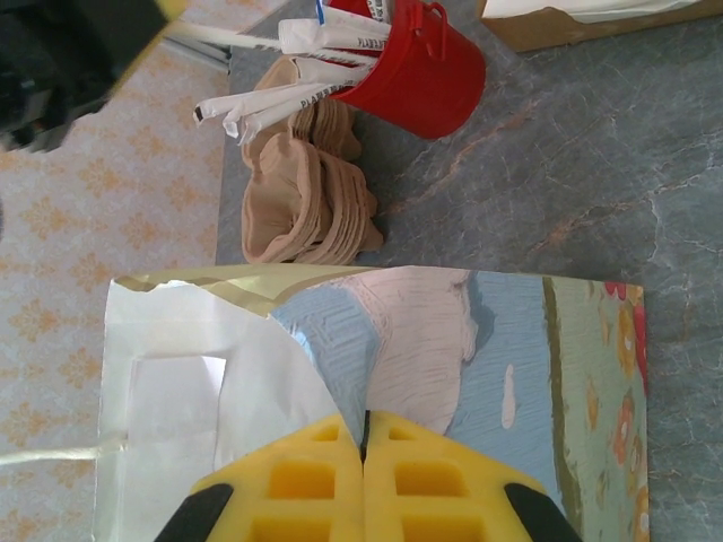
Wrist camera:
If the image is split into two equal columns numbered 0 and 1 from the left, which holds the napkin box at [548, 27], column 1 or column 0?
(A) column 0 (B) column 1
(B) column 1
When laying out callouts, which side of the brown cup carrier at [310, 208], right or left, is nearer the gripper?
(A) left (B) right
(B) right
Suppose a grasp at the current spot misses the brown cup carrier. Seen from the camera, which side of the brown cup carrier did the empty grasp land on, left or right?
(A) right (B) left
(A) right
